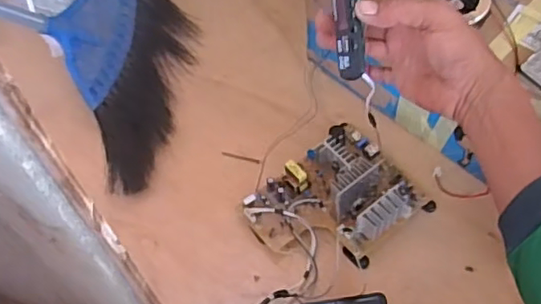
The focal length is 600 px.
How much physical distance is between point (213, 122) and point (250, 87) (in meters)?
0.074

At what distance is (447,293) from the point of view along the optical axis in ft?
2.252

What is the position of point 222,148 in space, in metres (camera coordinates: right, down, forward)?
(-0.058, -0.003, 0.818)

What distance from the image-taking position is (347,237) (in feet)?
2.373

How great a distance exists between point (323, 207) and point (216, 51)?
301 millimetres

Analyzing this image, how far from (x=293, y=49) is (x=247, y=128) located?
5.72 inches

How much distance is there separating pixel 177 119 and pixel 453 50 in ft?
1.536

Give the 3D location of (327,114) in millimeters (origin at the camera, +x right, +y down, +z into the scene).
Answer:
(81, -51, 828)

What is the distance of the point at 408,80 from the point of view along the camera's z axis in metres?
0.540

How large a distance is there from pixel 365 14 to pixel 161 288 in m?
0.415

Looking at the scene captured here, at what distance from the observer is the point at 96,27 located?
0.859 meters

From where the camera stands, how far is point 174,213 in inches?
30.68

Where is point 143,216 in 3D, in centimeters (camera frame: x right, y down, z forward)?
(-15.3, 8.2, 77.9)

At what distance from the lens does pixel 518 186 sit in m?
0.440

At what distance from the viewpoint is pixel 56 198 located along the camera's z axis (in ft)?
1.122

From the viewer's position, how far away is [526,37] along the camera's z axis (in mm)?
643

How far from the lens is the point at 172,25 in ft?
3.043
